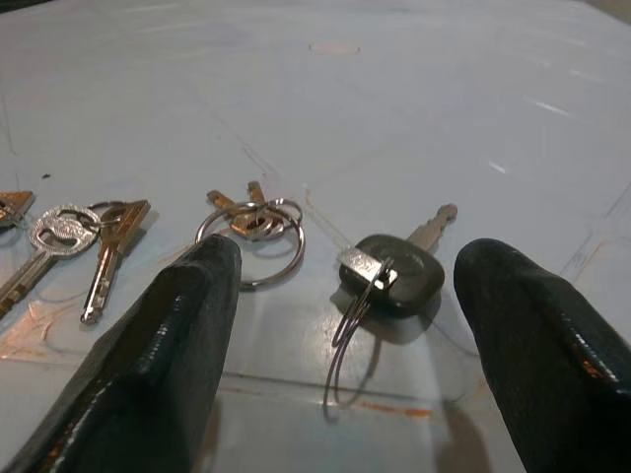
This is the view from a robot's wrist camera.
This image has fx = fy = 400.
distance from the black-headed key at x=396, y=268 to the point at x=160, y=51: 29.9 centimeters
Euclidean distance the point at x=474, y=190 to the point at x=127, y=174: 16.0 centimeters
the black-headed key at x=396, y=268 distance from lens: 12.6 centimeters
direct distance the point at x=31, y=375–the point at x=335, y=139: 16.6 centimeters
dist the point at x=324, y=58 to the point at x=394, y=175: 17.4 centimeters
